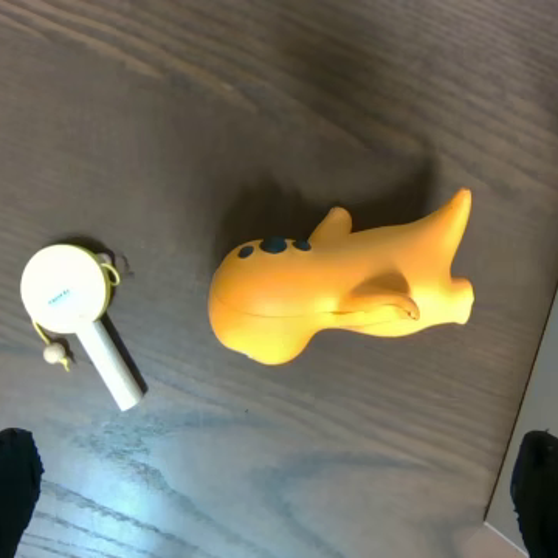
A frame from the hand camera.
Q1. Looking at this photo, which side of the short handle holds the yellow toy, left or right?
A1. Right.

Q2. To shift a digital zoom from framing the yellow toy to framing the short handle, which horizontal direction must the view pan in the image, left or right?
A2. Left.

